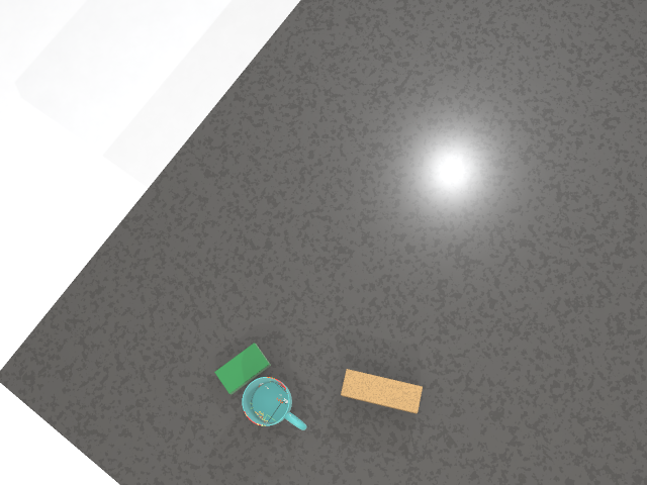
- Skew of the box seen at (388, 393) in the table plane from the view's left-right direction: 13°
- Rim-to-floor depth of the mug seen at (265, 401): 6.2 cm
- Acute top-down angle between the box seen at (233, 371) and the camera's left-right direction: 36°
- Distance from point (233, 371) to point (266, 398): 7.0 cm
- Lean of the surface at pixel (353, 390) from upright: 90°
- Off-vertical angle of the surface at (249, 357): 90°
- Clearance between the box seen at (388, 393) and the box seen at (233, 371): 12.5 cm
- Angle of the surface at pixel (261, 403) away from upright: 90°
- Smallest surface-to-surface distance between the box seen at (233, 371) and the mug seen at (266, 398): 1.5 cm
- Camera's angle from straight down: 16°
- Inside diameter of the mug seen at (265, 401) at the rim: 7.1 cm
